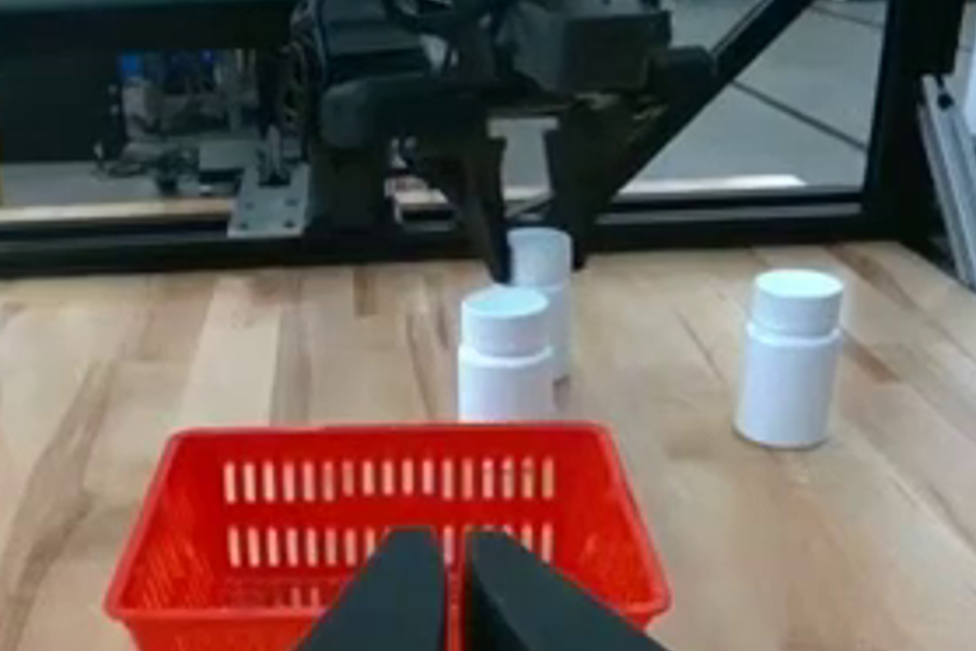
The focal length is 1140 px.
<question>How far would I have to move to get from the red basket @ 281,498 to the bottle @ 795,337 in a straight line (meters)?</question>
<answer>0.241 m</answer>
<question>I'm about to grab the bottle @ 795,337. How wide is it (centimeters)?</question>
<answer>3.9 cm</answer>
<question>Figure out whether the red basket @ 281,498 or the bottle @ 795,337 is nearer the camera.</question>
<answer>the red basket</answer>
